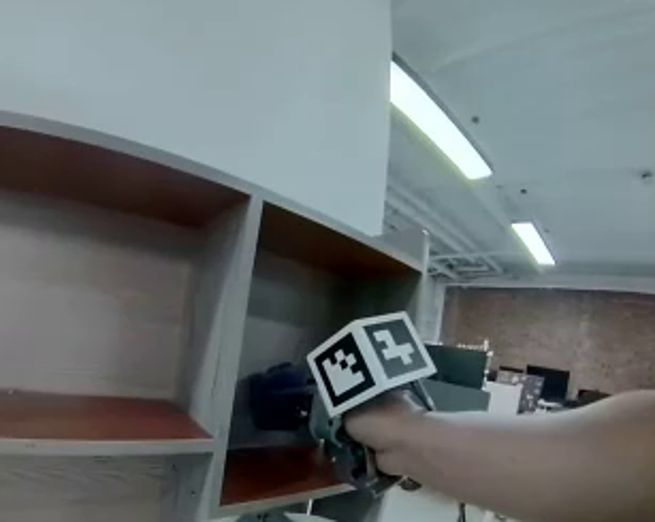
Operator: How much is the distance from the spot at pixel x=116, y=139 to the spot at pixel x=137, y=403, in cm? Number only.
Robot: 24
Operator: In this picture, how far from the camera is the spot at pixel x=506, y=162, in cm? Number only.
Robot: 285
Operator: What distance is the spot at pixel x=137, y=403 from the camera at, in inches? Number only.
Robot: 10
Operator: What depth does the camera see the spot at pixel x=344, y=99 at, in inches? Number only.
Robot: 23
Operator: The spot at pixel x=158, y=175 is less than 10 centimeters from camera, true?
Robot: no
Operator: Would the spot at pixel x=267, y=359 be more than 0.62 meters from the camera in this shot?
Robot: no
